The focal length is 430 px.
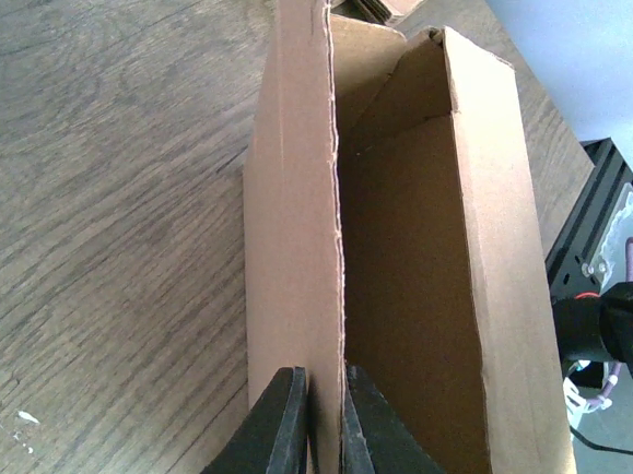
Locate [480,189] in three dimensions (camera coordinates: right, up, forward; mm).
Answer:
(61, 18, 159)

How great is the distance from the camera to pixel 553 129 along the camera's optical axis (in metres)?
0.541

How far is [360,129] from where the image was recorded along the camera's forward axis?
22.8 centimetres

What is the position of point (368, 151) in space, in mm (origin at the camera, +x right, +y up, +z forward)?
(30, 48, 241)

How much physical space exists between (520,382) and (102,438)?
23.4cm

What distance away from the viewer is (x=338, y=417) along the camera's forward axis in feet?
0.247

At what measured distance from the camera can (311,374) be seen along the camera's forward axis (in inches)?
3.72

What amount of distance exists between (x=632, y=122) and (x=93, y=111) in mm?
647

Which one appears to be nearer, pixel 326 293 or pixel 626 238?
pixel 326 293

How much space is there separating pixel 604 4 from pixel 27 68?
0.598 meters

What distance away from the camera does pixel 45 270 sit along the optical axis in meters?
0.254

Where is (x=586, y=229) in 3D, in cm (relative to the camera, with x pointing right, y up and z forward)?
(33.6, 0.9, 52.7)

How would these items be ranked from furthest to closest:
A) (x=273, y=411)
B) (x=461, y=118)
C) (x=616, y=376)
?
1. (x=616, y=376)
2. (x=461, y=118)
3. (x=273, y=411)

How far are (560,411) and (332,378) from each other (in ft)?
0.405

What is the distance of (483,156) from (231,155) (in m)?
0.208

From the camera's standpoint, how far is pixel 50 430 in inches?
9.48

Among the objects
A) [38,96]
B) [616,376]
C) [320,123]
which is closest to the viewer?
[320,123]

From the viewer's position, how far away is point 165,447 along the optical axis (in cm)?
26.6

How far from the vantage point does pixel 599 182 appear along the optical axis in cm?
56.6

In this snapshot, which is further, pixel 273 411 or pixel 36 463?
pixel 36 463

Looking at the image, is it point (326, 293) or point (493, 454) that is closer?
point (326, 293)

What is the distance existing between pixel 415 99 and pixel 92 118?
215mm

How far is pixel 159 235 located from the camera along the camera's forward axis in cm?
28.9
